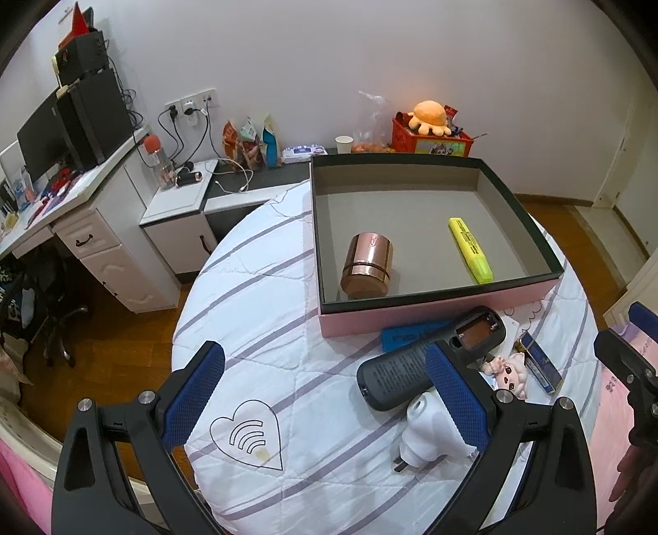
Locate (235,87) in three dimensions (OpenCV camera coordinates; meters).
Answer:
(-0.369, -0.770, 0.812)

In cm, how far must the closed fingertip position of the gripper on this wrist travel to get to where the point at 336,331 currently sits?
9.9

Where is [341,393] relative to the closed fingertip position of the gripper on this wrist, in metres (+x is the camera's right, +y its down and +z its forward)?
(0.016, 0.071, 0.071)

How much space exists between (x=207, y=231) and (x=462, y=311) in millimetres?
952

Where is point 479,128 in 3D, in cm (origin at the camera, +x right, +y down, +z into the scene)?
(85.6, -78.0, 103.1)

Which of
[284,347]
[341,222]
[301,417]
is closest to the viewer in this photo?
[301,417]

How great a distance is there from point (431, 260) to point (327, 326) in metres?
0.152

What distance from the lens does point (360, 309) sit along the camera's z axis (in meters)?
0.202

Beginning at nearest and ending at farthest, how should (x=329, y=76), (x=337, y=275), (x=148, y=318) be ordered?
(x=337, y=275) → (x=329, y=76) → (x=148, y=318)

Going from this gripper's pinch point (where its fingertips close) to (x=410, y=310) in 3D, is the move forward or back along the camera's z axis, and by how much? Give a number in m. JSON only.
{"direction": "forward", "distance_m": 0.076}

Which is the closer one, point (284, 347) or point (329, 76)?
point (284, 347)

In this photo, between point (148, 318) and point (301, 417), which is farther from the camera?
point (148, 318)

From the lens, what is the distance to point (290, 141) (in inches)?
41.71

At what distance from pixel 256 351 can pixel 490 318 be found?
228 millimetres

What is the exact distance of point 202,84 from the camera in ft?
2.517

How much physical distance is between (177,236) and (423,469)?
108.1cm

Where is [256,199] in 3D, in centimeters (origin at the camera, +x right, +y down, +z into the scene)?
(-24.8, -26.2, 88.5)

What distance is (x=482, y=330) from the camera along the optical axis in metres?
0.198

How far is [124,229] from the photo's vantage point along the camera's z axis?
2.407 ft

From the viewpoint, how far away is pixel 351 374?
212mm

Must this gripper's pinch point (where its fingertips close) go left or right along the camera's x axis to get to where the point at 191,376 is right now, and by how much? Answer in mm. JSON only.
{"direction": "left", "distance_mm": 48}

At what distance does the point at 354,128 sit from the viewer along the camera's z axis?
1.030 metres

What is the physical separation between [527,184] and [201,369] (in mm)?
2134

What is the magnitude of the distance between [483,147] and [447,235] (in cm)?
131.2

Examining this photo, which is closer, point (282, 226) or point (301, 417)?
point (301, 417)

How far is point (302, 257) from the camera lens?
0.296 m

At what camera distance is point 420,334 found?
220 millimetres
